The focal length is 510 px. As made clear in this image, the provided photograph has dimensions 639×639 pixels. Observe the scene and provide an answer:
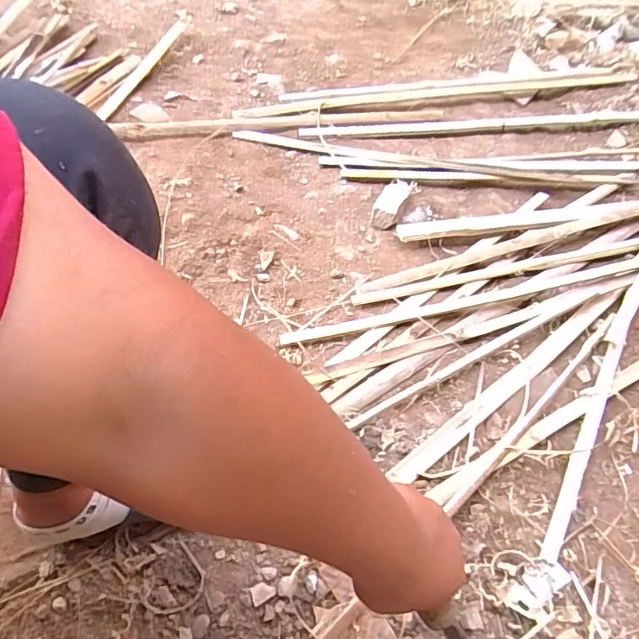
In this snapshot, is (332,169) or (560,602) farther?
(332,169)

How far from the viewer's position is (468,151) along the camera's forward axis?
105.6 centimetres

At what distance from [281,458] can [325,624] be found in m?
0.40

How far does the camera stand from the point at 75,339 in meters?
0.17

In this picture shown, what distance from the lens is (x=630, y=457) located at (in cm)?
69.2

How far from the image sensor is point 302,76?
3.816ft

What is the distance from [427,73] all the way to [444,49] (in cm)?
18.0

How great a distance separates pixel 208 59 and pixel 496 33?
2.657 feet

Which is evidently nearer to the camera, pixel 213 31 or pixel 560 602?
pixel 560 602

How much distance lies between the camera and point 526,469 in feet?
2.19

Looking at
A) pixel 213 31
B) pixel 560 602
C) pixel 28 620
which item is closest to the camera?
pixel 28 620

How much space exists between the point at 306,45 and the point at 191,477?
1296 mm

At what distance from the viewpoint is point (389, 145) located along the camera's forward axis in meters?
1.04

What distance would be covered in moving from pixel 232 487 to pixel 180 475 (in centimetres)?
2.4

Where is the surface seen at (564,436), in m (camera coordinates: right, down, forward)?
(0.333, 0.159, 0.688)

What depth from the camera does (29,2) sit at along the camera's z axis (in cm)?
126.6

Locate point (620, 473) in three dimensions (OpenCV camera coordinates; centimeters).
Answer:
(40.4, 20.7, 68.0)

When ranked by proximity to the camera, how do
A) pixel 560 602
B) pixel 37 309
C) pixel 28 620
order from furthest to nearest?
pixel 560 602
pixel 28 620
pixel 37 309

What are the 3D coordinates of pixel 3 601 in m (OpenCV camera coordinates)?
(-0.330, 0.295, 0.530)

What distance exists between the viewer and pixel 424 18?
4.827ft

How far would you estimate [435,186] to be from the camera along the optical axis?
963mm

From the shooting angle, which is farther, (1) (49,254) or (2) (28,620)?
(2) (28,620)

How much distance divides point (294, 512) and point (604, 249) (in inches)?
32.99
